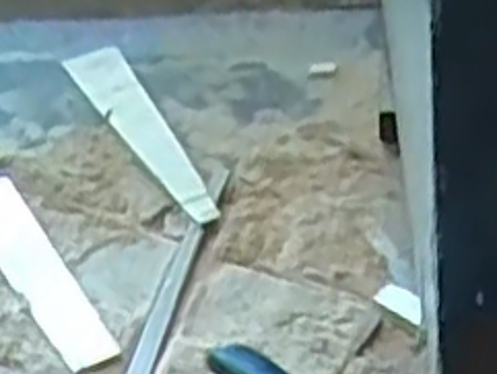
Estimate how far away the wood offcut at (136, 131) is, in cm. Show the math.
Edges: (87, 52), (201, 225)
Actual size ≈ 18.6 cm
Size in the image = √((201 - 87)² + (225 - 52)²) = 207 px
Focal length ≈ 1170 px
Distance from the camera = focal length × actual size / size in the image = 1170 × 18.6 / 207 = 105.1 cm
